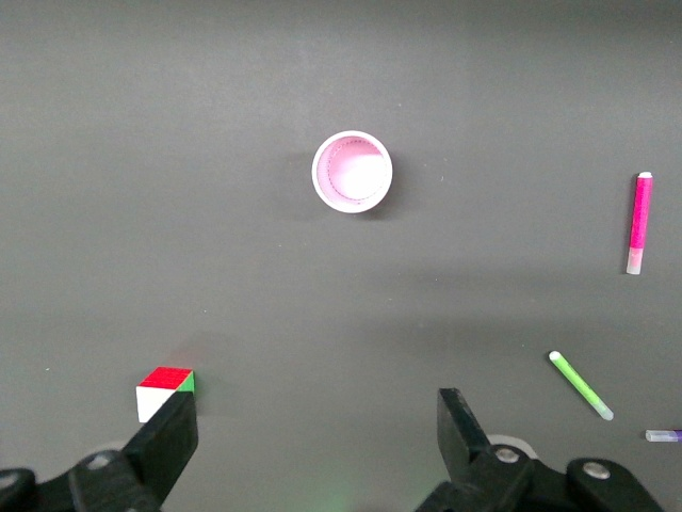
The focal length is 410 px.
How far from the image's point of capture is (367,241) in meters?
0.575

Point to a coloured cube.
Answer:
(165, 392)

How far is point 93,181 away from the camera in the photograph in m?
0.593

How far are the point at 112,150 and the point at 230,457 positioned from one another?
20.08 inches

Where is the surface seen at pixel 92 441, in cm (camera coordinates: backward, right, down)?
(-69.9, -43.1, 30.8)

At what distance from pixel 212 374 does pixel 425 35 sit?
1.868ft

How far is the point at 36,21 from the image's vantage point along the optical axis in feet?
1.807

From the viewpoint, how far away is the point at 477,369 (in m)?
0.603

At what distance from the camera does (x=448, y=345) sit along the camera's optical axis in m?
0.599

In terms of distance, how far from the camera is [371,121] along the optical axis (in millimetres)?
538

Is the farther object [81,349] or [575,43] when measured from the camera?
[81,349]

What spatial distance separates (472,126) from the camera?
0.528 meters

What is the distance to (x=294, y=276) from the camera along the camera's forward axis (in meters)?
0.598

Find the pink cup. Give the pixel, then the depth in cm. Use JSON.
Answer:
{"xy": [352, 172], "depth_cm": 54.5}

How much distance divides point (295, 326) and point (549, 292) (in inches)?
14.28

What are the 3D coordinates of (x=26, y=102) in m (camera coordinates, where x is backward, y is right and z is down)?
(-0.576, -0.448, -0.222)

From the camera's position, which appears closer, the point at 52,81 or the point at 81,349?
the point at 52,81

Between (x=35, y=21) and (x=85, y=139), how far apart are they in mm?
158

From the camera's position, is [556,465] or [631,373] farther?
[556,465]
